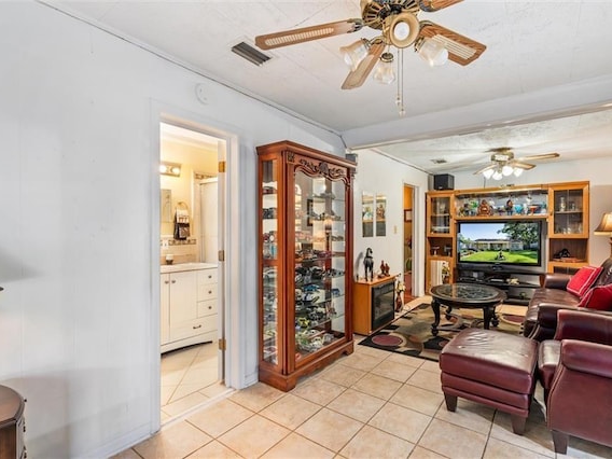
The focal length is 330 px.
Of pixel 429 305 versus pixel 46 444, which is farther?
pixel 429 305

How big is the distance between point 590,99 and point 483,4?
1588 mm

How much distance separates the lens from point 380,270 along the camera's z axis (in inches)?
188

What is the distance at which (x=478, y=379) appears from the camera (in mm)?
2179

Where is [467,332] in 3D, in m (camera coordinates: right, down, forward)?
(1.35, 0.86, 2.66)

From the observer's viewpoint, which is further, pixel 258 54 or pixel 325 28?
pixel 258 54

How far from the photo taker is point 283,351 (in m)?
2.78

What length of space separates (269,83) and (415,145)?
2587 mm

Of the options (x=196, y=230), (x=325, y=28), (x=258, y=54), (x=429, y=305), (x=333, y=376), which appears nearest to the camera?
(x=325, y=28)

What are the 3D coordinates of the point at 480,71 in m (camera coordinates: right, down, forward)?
(1.33, -1.20, 2.42)

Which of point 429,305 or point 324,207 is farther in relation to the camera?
point 429,305

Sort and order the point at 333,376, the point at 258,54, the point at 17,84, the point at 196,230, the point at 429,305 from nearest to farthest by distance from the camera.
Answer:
the point at 17,84
the point at 258,54
the point at 333,376
the point at 196,230
the point at 429,305

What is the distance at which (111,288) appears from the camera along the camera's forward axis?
6.64ft

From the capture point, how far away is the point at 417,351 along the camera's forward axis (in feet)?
11.5

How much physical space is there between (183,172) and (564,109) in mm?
4130

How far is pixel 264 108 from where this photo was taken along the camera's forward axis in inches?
119

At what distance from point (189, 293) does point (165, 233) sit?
2.98 feet

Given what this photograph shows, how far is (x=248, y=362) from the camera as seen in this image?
2875mm

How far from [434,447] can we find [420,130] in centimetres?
280

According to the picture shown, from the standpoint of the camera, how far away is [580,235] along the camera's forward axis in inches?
200

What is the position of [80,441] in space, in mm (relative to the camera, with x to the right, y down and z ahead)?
(-1264, 1190, 1890)

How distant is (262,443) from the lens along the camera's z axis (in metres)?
2.08

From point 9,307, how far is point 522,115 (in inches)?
151
